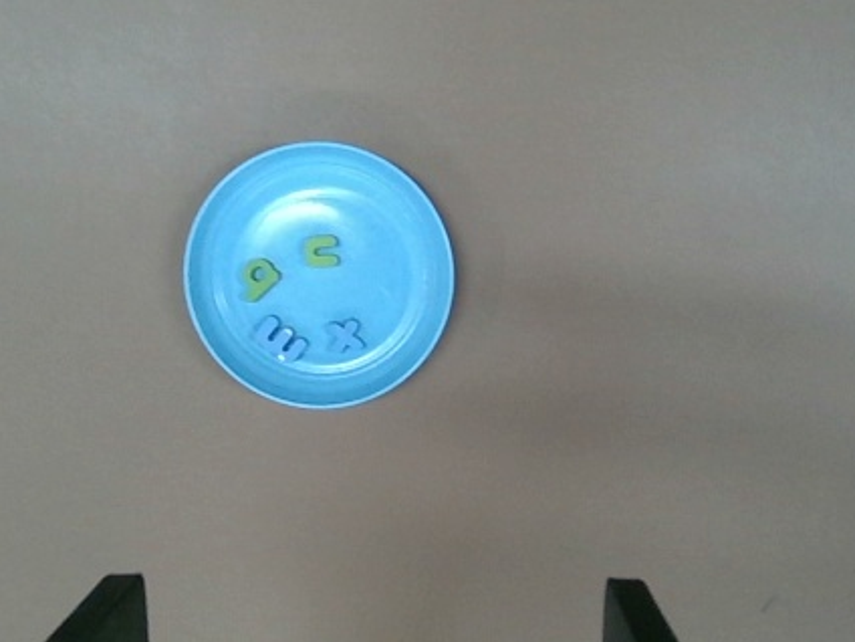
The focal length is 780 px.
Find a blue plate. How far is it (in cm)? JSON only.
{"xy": [378, 221], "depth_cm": 59.6}
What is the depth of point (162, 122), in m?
0.579
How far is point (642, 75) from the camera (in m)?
0.593
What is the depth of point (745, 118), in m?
0.603
